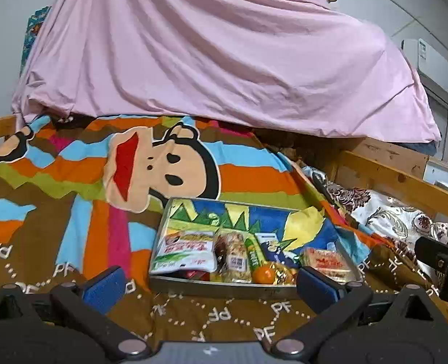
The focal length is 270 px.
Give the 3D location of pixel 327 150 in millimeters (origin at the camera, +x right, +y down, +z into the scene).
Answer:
(397, -126, 974)

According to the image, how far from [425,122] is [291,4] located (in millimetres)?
644

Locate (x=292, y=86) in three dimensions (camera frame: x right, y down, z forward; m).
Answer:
(0.218, -0.304, 0.801)

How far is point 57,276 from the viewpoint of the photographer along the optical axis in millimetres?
283

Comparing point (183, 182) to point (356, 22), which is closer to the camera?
point (183, 182)

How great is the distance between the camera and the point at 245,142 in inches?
31.81

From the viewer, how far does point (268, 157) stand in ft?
2.589

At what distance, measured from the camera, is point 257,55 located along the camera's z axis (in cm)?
80.8

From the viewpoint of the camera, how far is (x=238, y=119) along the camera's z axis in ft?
2.751

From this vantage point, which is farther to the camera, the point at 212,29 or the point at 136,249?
the point at 212,29

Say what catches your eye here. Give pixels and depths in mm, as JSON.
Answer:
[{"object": "snack tray", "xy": [227, 291], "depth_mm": 368}]

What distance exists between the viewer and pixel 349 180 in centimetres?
87.2

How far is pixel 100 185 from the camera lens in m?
0.518

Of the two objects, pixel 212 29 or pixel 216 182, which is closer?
pixel 216 182

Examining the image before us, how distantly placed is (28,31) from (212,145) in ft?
3.312

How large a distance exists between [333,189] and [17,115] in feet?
3.350

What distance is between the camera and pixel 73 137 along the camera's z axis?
2.384 ft

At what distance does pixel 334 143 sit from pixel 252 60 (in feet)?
1.399
